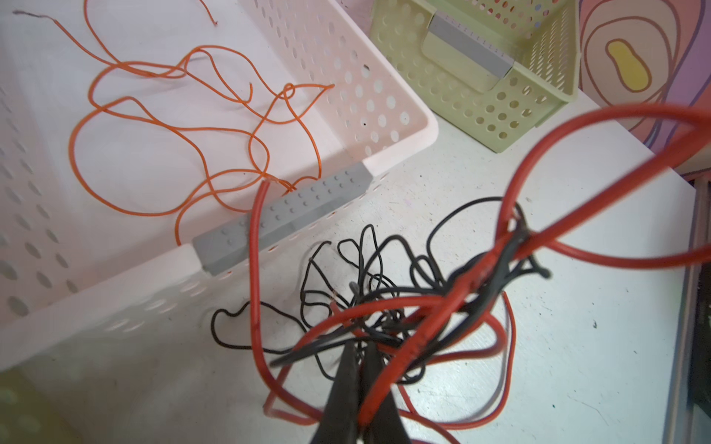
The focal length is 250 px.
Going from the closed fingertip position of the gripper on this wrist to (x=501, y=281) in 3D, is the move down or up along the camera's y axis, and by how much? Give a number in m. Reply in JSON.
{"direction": "up", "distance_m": 0.034}

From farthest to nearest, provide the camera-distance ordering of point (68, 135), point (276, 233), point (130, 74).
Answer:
point (130, 74) > point (68, 135) > point (276, 233)

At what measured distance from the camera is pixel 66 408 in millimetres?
120

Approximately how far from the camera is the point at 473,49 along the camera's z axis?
21.9cm

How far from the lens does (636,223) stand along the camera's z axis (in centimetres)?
30.9

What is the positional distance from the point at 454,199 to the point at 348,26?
0.165 meters

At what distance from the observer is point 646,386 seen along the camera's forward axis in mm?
213

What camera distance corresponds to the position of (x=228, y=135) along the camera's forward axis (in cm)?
20.2

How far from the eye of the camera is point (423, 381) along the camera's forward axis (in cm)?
16.8

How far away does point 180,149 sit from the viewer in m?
0.186

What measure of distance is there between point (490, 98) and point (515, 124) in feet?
0.125

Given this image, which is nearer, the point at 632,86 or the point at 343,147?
the point at 343,147

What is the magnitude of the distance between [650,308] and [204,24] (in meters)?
0.521

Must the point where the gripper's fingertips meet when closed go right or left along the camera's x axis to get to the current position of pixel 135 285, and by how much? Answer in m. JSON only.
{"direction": "left", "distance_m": 0.070}

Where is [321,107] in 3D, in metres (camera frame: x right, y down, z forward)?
(-0.034, -0.098, 0.235)

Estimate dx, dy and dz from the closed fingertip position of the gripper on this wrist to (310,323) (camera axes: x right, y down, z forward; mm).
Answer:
(-31, 14, 69)

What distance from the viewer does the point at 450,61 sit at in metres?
0.239

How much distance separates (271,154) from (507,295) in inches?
9.04

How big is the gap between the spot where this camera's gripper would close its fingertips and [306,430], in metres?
0.082

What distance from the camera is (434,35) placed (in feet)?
0.750

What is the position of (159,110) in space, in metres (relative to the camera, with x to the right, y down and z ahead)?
(-0.155, -0.079, 0.194)

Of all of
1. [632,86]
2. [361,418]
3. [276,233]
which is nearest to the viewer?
[361,418]

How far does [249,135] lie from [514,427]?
0.284 m

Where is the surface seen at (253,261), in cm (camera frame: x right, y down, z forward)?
(-4.0, 1.6, 9.5)

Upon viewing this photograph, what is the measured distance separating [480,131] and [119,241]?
12.88 inches

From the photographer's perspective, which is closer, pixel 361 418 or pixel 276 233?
pixel 361 418
